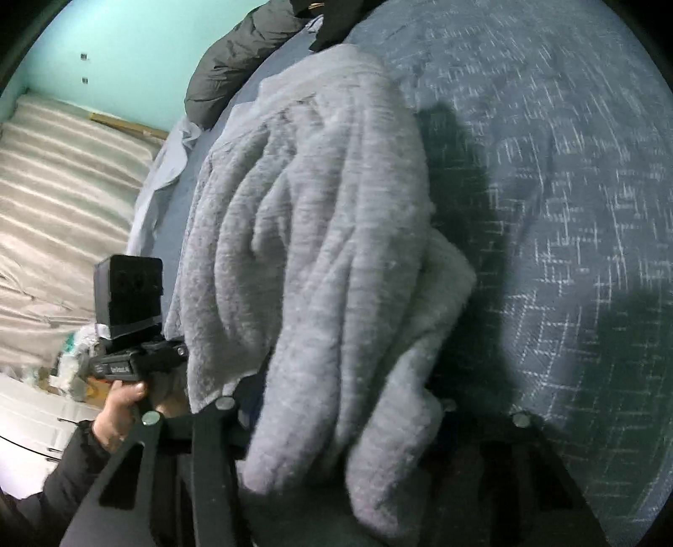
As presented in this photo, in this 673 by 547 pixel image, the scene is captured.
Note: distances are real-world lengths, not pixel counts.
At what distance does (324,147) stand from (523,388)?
4.66 inches

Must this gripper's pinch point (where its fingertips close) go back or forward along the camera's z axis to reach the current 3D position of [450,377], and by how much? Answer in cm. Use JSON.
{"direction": "back", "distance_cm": 3.0}

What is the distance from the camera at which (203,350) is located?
0.357ft

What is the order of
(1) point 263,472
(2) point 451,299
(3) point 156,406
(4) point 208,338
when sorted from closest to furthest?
(1) point 263,472, (2) point 451,299, (4) point 208,338, (3) point 156,406

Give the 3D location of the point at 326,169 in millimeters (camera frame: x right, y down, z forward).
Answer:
(-3, -40, 80)

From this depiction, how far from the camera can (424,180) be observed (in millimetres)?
78

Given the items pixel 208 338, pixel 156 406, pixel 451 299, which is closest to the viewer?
pixel 451 299

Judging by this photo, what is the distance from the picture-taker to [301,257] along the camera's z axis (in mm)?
83

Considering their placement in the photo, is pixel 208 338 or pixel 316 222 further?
pixel 208 338

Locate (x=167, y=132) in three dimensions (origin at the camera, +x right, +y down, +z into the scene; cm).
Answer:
(-130.9, -120.8, 141.6)

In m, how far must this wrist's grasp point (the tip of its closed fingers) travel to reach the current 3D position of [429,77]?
0.209

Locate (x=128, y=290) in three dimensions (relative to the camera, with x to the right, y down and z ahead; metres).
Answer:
(-0.171, 0.002, 0.164)

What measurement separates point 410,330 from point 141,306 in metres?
0.219

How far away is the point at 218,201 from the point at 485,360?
0.443 ft

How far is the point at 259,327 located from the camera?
0.109 m

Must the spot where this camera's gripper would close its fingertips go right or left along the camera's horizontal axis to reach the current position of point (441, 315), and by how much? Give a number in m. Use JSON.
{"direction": "right", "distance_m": 0.032}

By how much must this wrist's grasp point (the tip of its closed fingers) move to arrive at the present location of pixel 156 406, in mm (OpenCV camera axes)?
(-151, 63, 32)

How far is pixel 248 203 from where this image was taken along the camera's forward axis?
0.094m

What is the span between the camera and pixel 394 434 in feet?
0.198

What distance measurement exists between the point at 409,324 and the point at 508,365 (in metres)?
0.052

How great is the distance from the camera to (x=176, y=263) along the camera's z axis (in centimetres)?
52.8

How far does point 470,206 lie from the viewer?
109 millimetres

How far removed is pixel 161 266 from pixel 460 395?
0.853 feet

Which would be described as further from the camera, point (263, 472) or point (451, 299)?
point (451, 299)

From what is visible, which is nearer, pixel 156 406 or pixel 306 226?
pixel 306 226

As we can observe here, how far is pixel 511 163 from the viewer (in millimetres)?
94

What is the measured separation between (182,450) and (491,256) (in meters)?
0.143
